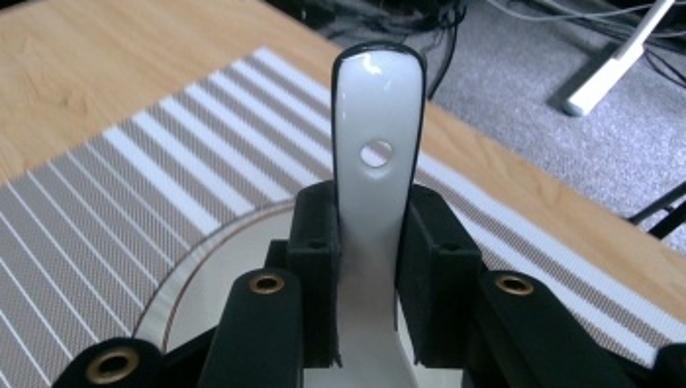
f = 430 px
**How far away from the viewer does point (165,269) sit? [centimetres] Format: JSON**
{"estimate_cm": 23.0}

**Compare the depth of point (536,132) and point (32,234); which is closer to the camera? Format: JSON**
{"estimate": "point (32,234)"}

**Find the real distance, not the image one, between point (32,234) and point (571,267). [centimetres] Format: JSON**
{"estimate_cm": 31.6}

